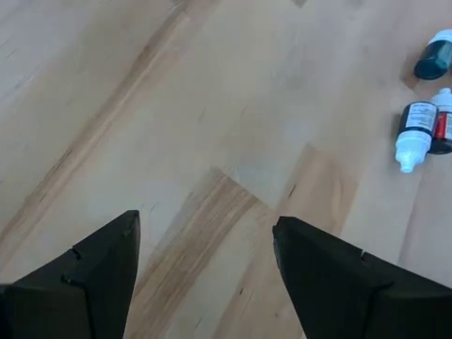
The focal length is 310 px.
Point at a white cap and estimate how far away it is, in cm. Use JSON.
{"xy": [412, 144], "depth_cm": 18.6}
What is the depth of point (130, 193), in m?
0.138
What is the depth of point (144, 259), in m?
0.135
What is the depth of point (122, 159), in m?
0.140
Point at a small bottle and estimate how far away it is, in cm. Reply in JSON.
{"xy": [419, 116], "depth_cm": 19.1}
